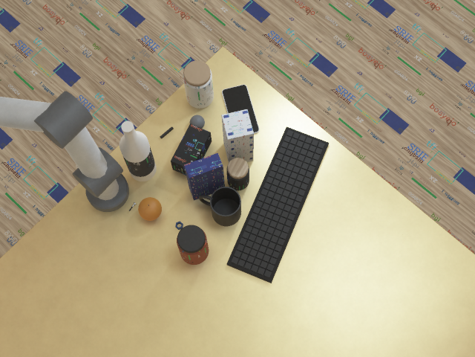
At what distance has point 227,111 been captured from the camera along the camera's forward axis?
2258mm

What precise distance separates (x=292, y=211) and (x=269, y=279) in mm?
199

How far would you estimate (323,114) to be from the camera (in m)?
3.04

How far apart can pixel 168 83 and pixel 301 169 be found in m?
1.07

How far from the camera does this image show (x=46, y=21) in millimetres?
3195

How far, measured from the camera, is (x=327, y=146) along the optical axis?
2.21 metres

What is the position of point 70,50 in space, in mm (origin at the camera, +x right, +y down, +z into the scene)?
(-669, -511, 3148)

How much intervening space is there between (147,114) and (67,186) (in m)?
0.41

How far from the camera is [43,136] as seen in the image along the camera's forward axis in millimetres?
3025

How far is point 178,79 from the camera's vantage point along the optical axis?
10.164 ft

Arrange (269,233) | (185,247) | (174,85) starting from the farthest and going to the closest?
(174,85)
(269,233)
(185,247)

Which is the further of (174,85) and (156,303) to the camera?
(174,85)

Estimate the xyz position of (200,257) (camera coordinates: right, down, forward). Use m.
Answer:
(-0.098, 0.207, 2.056)

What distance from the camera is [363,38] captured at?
123.96 inches

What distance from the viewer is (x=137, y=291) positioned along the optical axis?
2095 mm

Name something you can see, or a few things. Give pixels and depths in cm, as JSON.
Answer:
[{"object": "box", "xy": [238, 135], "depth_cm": 202.6}]

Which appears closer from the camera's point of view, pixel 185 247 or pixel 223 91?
pixel 185 247

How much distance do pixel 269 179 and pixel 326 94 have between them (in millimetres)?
984
